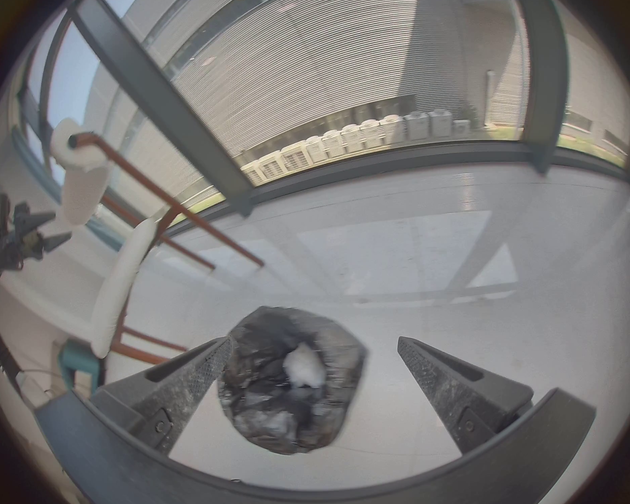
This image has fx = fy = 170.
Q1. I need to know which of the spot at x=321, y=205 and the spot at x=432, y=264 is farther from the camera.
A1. the spot at x=321, y=205

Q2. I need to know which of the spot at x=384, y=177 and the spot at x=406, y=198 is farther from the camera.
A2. the spot at x=384, y=177

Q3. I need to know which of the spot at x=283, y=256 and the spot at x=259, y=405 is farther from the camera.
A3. the spot at x=283, y=256

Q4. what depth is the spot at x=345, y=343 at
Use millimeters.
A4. 224mm

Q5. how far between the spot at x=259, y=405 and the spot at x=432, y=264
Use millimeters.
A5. 522mm

